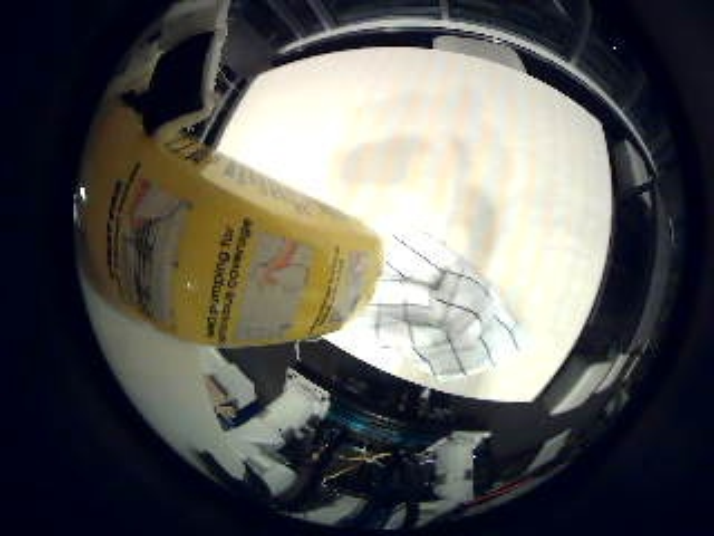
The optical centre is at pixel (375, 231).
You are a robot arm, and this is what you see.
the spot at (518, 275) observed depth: 11.4in
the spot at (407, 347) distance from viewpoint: 9.8in
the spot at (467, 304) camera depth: 9.3in
